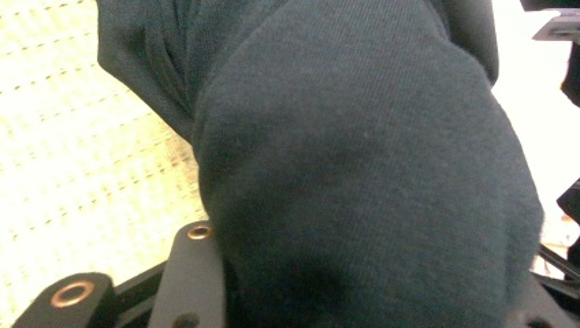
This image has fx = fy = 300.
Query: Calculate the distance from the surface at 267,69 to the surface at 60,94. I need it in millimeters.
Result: 240 millimeters.
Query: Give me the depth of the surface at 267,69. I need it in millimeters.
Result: 67 millimeters.
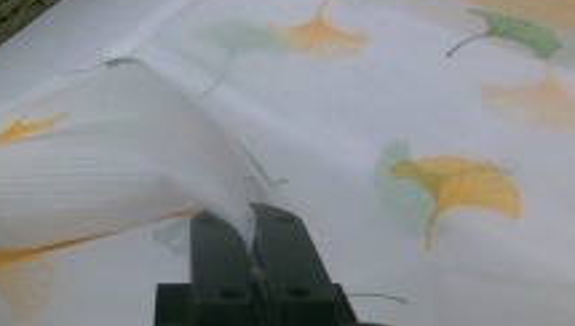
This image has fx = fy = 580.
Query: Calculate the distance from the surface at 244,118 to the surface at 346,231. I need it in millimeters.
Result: 81 millimeters.
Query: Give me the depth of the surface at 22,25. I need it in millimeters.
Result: 357 millimeters.
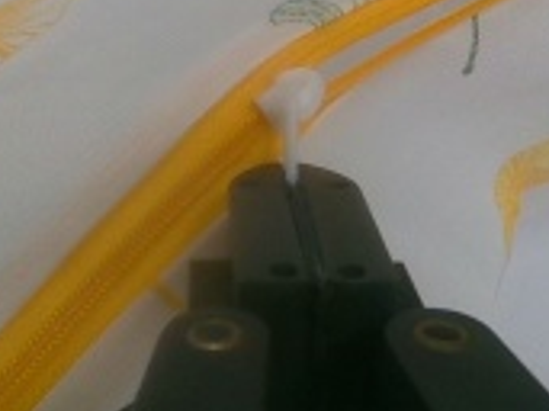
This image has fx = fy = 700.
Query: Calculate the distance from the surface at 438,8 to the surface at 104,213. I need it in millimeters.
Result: 118 millimeters.
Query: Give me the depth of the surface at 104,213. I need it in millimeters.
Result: 159 millimeters.
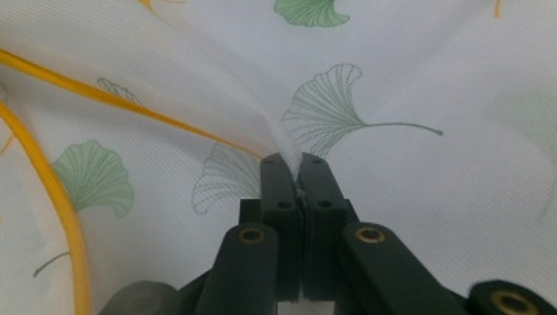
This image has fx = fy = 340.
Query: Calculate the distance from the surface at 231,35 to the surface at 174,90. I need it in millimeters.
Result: 53 millimeters.
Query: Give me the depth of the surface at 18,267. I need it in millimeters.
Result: 134 millimeters.
